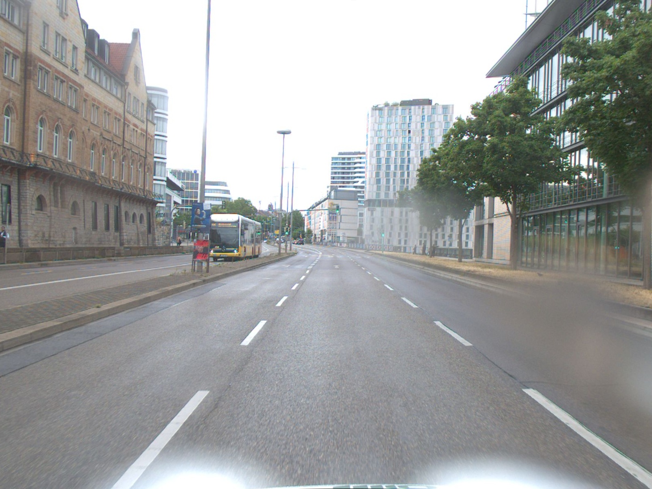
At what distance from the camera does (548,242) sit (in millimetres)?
46722

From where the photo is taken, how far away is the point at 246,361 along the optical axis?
339 inches

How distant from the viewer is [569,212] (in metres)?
42.3

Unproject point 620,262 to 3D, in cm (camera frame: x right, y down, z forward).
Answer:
(1589, 93, 3495)

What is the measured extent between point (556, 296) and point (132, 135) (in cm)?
5783

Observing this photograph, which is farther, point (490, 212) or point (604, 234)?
point (490, 212)

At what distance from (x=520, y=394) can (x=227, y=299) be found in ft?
40.5

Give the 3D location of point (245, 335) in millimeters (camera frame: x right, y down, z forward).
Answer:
(-1351, 1466, 11168)

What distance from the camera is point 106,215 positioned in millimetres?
60029

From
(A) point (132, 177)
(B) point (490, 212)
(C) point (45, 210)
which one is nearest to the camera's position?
(C) point (45, 210)

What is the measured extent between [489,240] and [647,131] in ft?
142

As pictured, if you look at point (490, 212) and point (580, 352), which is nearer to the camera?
point (580, 352)

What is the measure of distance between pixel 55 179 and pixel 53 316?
38.4 metres

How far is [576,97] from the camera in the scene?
19227 millimetres

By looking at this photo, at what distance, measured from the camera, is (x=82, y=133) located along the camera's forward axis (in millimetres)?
52876

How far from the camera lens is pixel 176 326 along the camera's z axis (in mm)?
12194

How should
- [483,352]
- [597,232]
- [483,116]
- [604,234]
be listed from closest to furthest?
[483,352] < [483,116] < [604,234] < [597,232]

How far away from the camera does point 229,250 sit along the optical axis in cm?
5008

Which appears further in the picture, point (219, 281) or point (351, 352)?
point (219, 281)

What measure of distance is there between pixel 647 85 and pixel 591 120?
3.38 m

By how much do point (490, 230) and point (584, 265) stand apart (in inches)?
793

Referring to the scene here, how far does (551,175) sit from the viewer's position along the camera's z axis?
34410 millimetres

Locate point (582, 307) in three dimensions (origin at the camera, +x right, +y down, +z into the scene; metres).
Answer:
(5.88, 1.38, 14.90)
